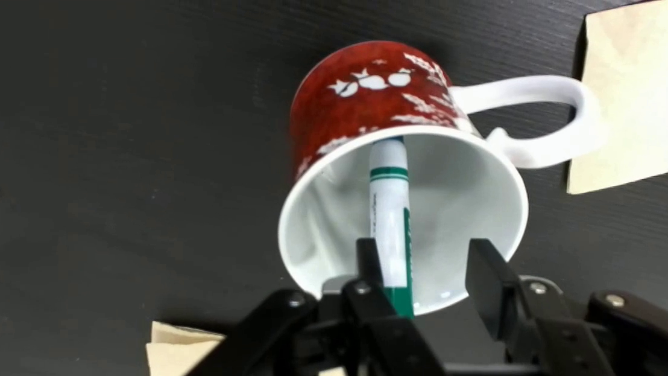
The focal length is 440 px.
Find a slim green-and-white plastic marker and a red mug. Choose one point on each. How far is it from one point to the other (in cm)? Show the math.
Slim green-and-white plastic marker: pixel (390, 203), depth ≈ 19.1 cm
Red mug: pixel (377, 94), depth ≈ 17.3 cm
Offset across the image ≈ 4.3 cm
Depth offset = 19.1 - 17.3 = 1.8 cm
Straight-line distance = sqrt(offset across the image^2 + depth offset^2) = sqrt(4.3^2 + 1.8^2) = 4.7 cm
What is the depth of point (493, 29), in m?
0.217
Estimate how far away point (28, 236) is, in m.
0.275
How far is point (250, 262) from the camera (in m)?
0.301
